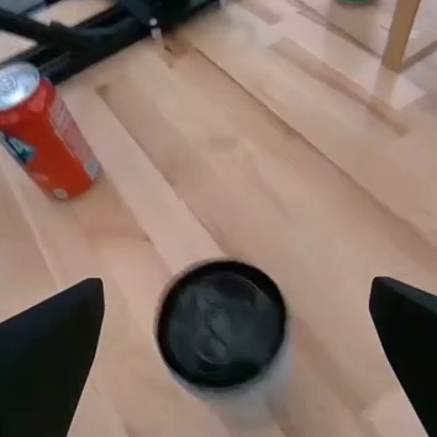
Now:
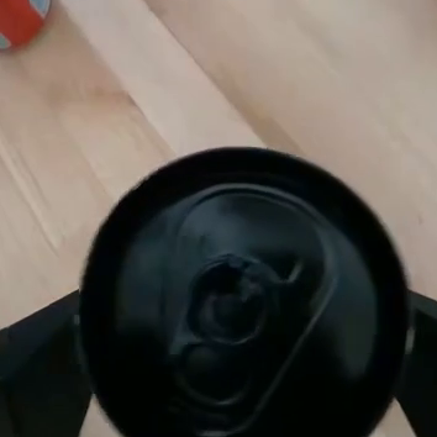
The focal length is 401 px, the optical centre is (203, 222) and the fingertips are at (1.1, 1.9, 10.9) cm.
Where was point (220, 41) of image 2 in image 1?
[211, 202]
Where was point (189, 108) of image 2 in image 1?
[187, 243]
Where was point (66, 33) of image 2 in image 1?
[106, 191]
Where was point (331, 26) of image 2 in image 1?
[283, 194]
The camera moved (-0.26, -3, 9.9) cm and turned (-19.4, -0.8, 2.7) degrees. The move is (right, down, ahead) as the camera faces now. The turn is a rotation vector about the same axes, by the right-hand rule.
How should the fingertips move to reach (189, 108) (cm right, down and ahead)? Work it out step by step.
In image 1: (187, 243)
Lens distortion: small
Without the rotation = (187, 243) rotated by (19.4, 0.8, -2.7) degrees = (190, 105)
Shift in y = 105 - 108 = -3 px, too small to triangulate
Estimated depth ~ 24.7 cm
Right of the camera = (x - centre x) * depth / focal length = (189 - 203) * 24.7 / 401 = -0.9 cm
Down from the camera = (y - centre y) * depth / focal length = (108 - 222) * 24.7 / 401 = -7.0 cm
From the fingertips = (right, down, depth) - fingertips = (-0.9, -7.0, 24.7) - (1.1, 1.9, 10.9) = (-2.0, -8.9, 13.8) cm
Would closing now pinch that exact spot? no
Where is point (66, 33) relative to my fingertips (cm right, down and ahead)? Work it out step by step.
In image 1: (106, 191)
Lens distortion: small
Without the rotation = (106, 191) rotated by (19.4, 0.8, -2.7) degrees = (99, 51)
Shift in x = 99 - 66 = 33 px
Pixels from centre = 99 - 203 = -104 px
Depth = (focal length * move right - pixels from centre * move ahead) / shift = (401 * (-0.26) - (-104) * 9.9) / 33 = (-104.26 - (-1029.6)) / 33 = 925.34 / 33 = 28.0 cm
Right of the camera ~ -9.7 cm
Down from the camera ~ -13.4 cm
From the fingertips = (right, down, depth) - fingertips = (-9.7, -13.4, 28.0) - (1.1, 1.9, 10.9) = (-10.8, -15.3, 17.1) cm
Would closing now pinch that exact spot? no
